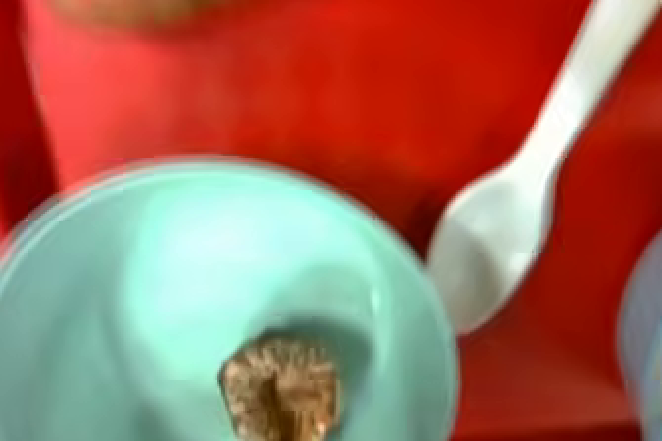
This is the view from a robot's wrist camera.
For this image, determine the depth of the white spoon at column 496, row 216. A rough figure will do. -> It's roughly 0.19 m from the lens.
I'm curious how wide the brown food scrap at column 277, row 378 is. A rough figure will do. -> Best guess: 0.04 m.
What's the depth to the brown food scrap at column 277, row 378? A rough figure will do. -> It's 0.19 m away.
